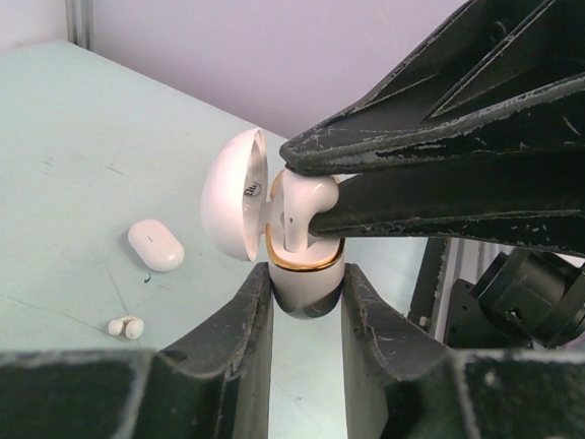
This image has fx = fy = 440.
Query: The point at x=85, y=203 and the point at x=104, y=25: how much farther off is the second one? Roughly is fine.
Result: 303 mm
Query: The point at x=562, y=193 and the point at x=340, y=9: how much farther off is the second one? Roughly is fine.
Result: 530 mm
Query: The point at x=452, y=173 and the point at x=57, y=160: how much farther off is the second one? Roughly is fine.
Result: 422 mm
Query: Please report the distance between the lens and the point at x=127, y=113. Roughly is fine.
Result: 648 mm
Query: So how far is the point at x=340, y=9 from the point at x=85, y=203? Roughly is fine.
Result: 432 mm
